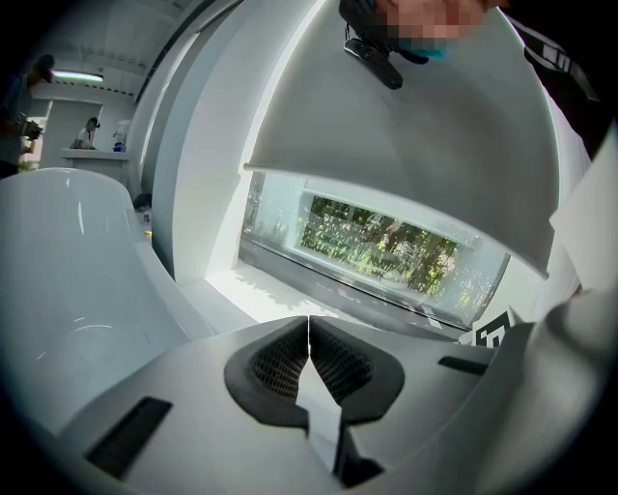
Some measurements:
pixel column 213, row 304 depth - 29.0 centimetres
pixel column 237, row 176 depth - 34.8 centimetres
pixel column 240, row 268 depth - 46.9 centimetres
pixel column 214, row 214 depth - 33.2 centimetres
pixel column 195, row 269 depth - 32.6 centimetres
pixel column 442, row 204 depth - 19.8 centimetres
